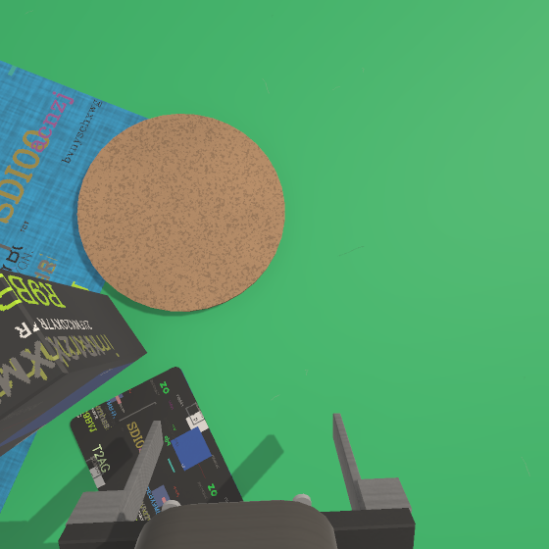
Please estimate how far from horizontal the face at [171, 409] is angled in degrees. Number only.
0
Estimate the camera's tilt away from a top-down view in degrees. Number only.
9
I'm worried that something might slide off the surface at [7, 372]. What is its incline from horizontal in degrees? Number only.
0
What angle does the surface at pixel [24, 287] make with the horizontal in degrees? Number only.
90
